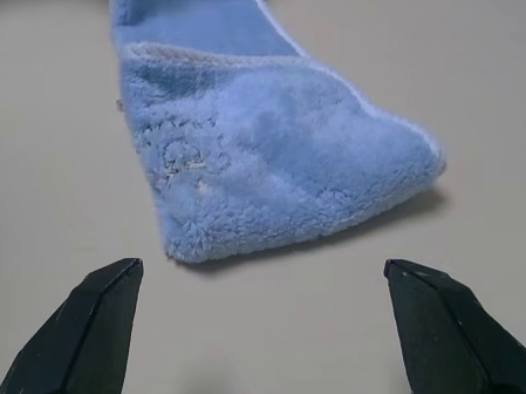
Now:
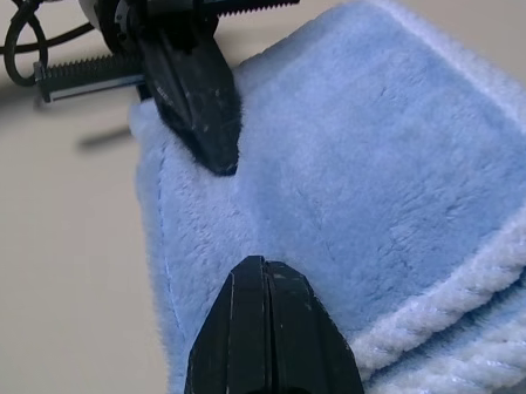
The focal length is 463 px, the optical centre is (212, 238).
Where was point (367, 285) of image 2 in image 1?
[250, 155]
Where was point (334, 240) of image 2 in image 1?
[236, 135]
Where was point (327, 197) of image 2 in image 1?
[235, 113]
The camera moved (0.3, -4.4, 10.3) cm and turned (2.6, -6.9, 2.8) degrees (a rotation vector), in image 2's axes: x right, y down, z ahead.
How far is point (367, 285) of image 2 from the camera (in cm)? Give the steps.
Match in image 1: (250, 155)
Lens distortion: small
Corrected for the turn = (250, 155) rotated by (-2.6, 6.9, -2.8) degrees = (303, 172)
Shift in y = 172 - 285 = -113 px
Pixels from centre = 172 - 238 = -66 px
Depth = (focal length * move down - pixels from centre * move ahead) / shift = (463 * (-4.4) - (-66) * 10.3) / (-113) = (-2037.2 - (-679.8)) / (-113) = -1357.4 / (-113) = 12.0 cm
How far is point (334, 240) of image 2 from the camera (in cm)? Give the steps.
Match in image 1: (236, 135)
Lens distortion: small
Corrected for the turn = (236, 135) rotated by (-2.6, 6.9, -2.8) degrees = (287, 153)
Shift in y = 153 - 240 = -87 px
Pixels from centre = 153 - 238 = -85 px
Depth = (focal length * move down - pixels from centre * move ahead) / shift = (463 * (-4.4) - (-85) * 10.3) / (-87) = (-2037.2 - (-875.5)) / (-87) = -1161.7 / (-87) = 13.4 cm
